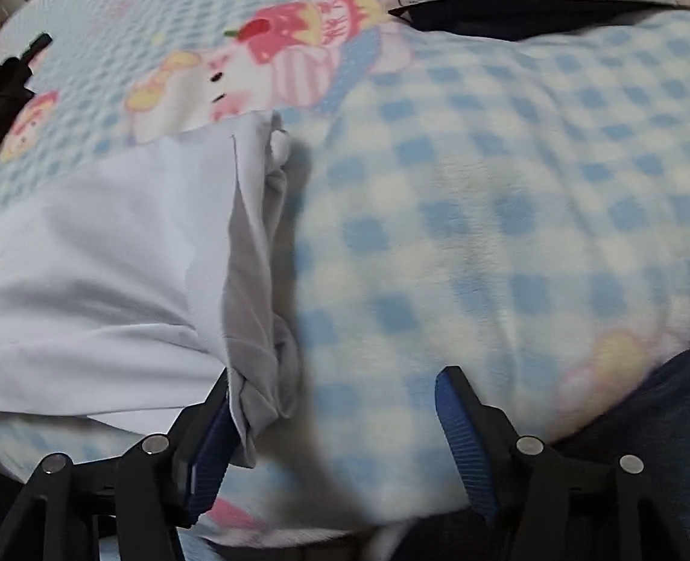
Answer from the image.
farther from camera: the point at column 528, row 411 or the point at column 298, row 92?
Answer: the point at column 298, row 92
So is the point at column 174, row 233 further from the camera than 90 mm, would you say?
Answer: yes
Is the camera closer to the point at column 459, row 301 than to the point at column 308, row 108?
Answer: yes
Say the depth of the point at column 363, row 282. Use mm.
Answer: 130 mm
